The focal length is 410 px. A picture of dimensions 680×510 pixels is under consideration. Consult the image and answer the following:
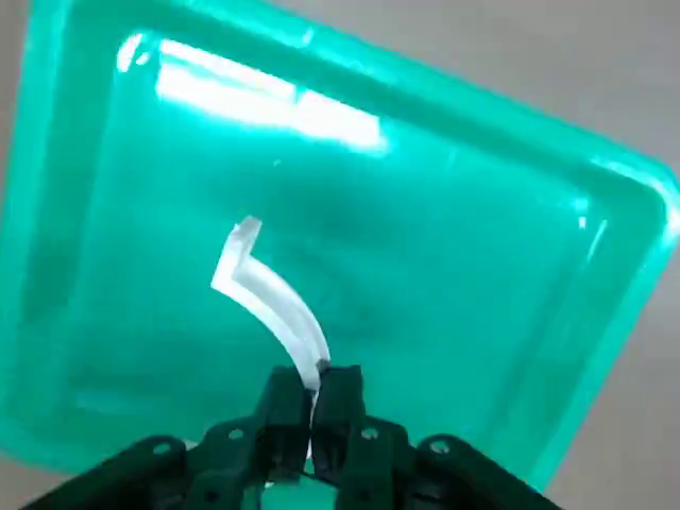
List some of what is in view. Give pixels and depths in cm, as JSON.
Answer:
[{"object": "green tray", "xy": [425, 267], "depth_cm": 24.5}]

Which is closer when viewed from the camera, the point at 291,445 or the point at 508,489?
the point at 508,489

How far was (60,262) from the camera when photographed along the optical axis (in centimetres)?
22.0

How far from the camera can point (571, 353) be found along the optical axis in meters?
0.249

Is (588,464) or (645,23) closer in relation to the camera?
(645,23)

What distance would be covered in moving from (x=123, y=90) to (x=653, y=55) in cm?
28.3

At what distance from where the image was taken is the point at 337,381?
5.10 inches

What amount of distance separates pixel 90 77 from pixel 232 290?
15.1cm

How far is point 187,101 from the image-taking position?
0.211 metres

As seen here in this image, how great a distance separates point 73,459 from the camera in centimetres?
23.0

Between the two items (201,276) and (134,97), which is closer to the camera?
(134,97)

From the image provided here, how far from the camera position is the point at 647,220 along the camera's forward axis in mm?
224

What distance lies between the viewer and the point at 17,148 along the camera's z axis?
0.617 ft

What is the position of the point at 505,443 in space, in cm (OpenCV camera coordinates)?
(10.9, 12.4, 27.4)

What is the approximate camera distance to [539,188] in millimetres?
238

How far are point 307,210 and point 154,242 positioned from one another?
0.286 feet

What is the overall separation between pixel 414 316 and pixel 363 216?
7.0 cm

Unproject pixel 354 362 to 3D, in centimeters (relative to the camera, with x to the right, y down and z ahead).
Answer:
(0.7, 6.5, 25.8)
